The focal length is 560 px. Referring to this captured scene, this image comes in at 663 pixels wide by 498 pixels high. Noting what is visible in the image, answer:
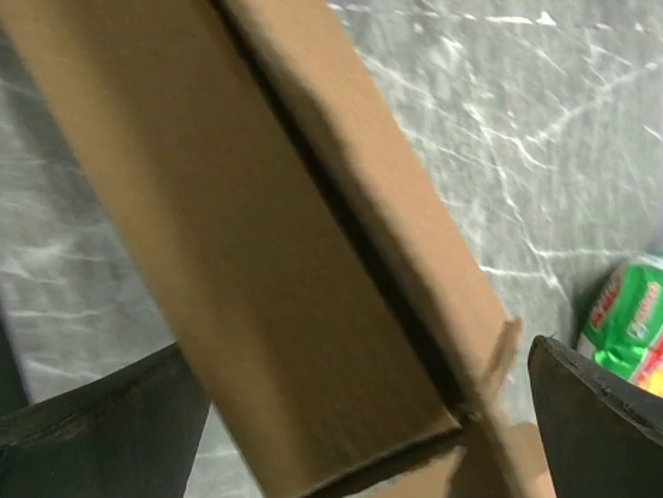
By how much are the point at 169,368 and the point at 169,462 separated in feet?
0.068

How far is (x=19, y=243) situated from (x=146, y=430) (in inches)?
5.90

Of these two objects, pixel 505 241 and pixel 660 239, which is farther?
pixel 660 239

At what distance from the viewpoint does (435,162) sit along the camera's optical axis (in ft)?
1.253

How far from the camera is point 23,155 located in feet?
0.745

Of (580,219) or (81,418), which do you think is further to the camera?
(580,219)

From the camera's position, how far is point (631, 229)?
62.8 cm

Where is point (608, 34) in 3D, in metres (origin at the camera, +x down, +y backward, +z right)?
(-0.210, -0.527, 0.271)

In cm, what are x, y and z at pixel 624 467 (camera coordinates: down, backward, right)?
(3.6, -8.4, 4.8)

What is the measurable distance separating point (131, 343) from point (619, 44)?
540 mm

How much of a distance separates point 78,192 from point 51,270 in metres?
0.034

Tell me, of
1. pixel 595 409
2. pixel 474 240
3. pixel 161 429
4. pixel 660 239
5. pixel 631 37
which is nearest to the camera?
pixel 595 409

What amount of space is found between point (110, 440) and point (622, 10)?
61.7 cm

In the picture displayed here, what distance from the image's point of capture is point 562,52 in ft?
1.561

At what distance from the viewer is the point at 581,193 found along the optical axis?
1.749ft

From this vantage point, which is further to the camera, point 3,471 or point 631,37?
point 631,37

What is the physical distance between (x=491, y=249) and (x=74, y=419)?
39.1 cm

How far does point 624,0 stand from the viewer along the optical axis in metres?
0.541

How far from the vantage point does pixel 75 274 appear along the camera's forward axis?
0.244m

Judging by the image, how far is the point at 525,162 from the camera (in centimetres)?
45.8

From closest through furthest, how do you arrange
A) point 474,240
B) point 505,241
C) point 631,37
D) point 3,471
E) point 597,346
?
point 3,471 < point 474,240 < point 505,241 < point 597,346 < point 631,37

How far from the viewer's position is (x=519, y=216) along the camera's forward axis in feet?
1.521

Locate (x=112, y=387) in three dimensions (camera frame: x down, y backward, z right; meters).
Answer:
(0.026, -0.106, -0.041)
